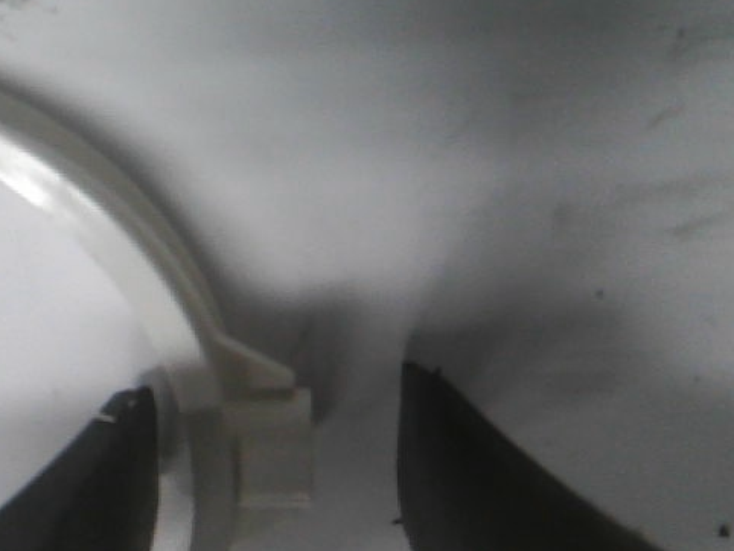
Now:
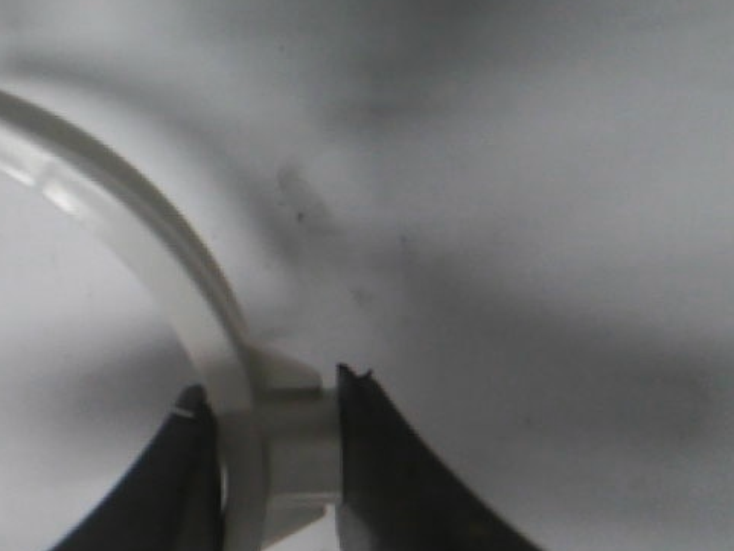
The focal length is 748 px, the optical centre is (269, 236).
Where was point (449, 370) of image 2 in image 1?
out of view
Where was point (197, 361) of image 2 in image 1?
moved
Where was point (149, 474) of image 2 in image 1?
on the gripper
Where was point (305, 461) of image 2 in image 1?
moved
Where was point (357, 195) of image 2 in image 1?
out of view
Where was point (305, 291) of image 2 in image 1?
out of view
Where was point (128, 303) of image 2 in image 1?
out of view
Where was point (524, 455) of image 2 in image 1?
out of view
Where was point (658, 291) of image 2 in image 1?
out of view
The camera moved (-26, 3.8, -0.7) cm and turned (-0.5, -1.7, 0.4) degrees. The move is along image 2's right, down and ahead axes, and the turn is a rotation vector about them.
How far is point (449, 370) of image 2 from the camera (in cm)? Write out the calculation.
Match in image 1: out of view, so can't triangulate
Depth ≈ 15.8 cm
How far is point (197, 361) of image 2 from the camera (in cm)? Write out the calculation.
Match in image 1: it moved, so can't triangulate
Depth ≈ 10.5 cm
